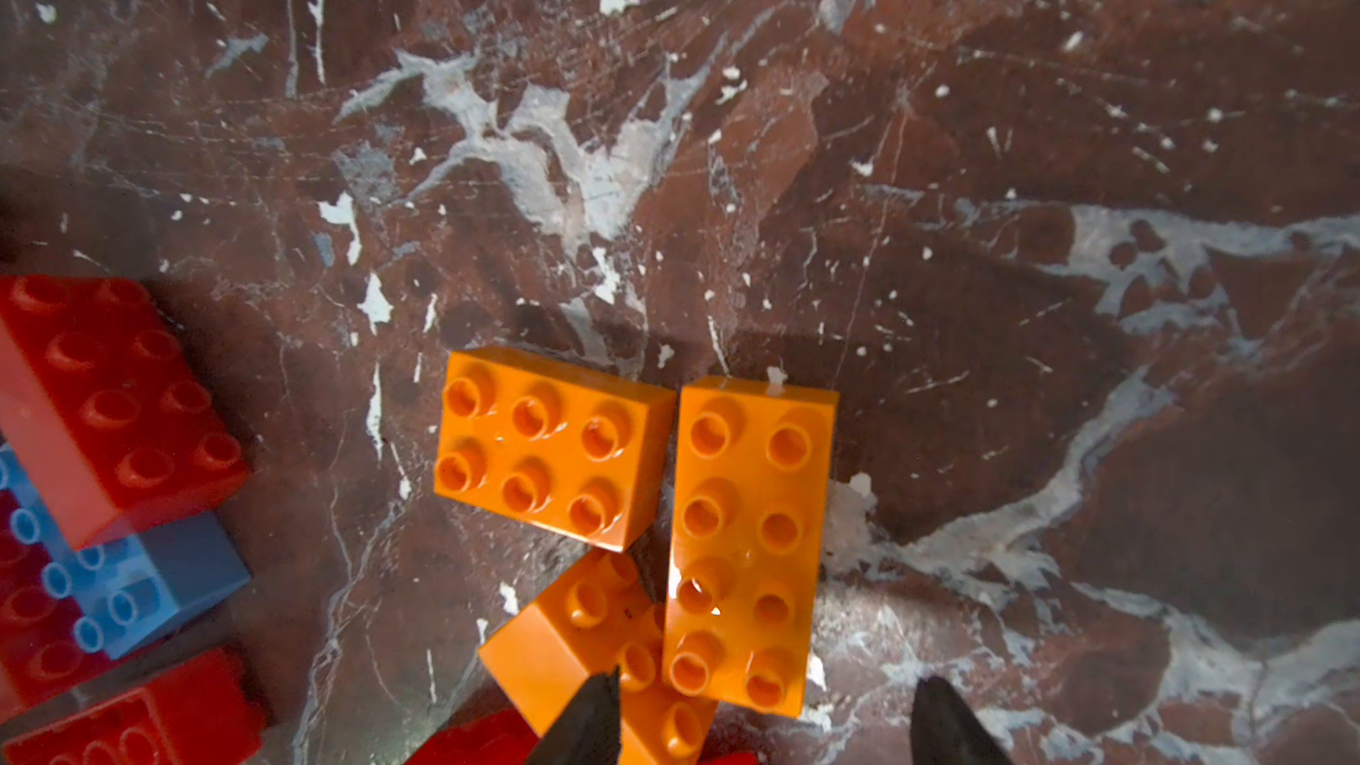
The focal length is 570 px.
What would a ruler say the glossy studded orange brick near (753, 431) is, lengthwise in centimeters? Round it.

About 7 cm, I think.

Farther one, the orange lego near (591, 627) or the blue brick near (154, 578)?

The blue brick is farther.

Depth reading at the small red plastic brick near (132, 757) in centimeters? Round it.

Roughly 16 cm.

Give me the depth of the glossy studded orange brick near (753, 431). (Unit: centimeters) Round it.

The glossy studded orange brick near (753, 431) sits about 12 cm away.

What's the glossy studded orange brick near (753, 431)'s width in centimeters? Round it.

3 cm, roughly.

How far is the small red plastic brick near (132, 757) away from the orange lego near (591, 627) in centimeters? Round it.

That's roughly 15 cm.

